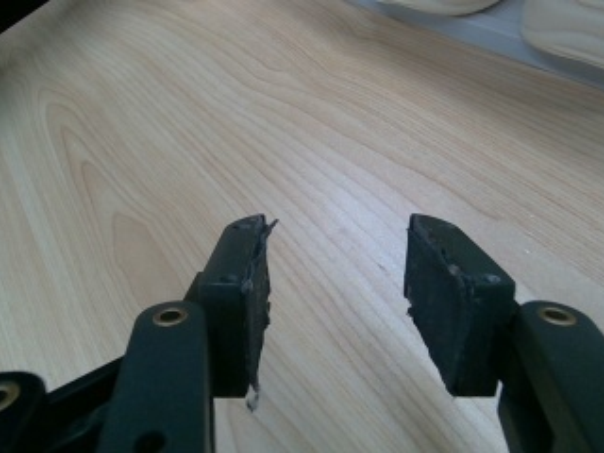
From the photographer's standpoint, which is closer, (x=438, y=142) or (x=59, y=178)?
(x=438, y=142)

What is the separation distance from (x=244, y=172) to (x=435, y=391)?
139 mm

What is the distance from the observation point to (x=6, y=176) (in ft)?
0.92

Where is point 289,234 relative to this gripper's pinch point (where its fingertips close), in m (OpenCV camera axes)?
(-0.015, -0.002, 0.079)

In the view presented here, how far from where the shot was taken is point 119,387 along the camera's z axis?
5.5 cm

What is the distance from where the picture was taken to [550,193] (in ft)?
0.54

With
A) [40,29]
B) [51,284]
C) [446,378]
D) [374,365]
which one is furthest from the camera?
[40,29]

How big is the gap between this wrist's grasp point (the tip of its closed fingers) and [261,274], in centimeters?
3.1

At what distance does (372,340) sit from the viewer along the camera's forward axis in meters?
0.16

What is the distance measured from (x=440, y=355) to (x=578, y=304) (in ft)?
0.29

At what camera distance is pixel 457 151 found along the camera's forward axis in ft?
0.62

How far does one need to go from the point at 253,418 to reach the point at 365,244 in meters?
0.08

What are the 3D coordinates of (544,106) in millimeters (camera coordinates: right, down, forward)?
(111, -55, 186)

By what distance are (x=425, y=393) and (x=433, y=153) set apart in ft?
0.35

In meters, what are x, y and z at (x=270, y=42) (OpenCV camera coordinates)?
(-0.021, -0.122, 0.271)

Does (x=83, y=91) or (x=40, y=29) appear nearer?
(x=83, y=91)

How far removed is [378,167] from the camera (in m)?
0.20

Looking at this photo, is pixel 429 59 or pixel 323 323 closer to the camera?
pixel 323 323

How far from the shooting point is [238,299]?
73 mm

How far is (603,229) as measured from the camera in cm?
15.2

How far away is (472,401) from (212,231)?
136 mm

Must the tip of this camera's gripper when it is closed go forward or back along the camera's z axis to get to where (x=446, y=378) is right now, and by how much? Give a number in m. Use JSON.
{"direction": "back", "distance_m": 0.030}

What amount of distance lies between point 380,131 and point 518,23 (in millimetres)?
86

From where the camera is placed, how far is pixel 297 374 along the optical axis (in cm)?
15.9

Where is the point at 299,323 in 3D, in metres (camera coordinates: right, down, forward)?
(-0.001, 0.040, 0.168)

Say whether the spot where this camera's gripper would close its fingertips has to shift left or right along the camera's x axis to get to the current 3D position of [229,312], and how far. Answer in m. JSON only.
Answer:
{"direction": "left", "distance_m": 0.023}

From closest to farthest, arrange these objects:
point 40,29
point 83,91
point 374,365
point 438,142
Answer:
point 374,365, point 438,142, point 83,91, point 40,29
